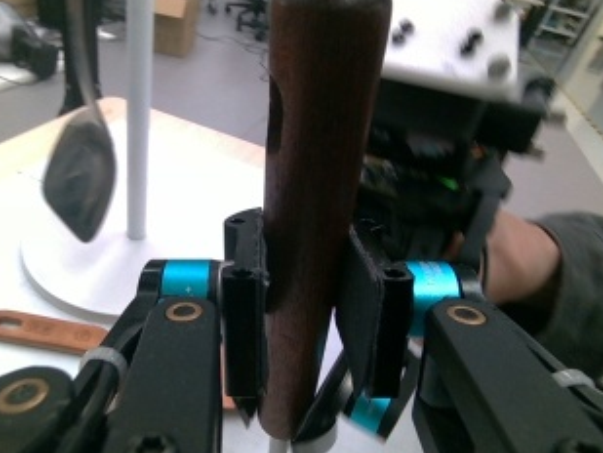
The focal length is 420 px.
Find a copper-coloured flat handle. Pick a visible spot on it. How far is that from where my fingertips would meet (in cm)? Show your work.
Where the fingertips would meet: at (296, 247), depth ≈ 11.2 cm
Copper-coloured flat handle: at (45, 332), depth ≈ 31.9 cm
Ahead = object depth - fingertip depth = 31.9 - 11.2 = 20.7 cm
Right of the fingertips ≈ -17.0 cm
Down from the fingertips ≈ 7.7 cm
Distance = sqrt(ahead^2 + right^2 + down^2) = sqrt(20.7^2 + (-17.0)^2 + 7.7^2) = 27.9 cm
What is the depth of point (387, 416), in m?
0.121
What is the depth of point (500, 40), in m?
0.129
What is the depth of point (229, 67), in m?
2.651
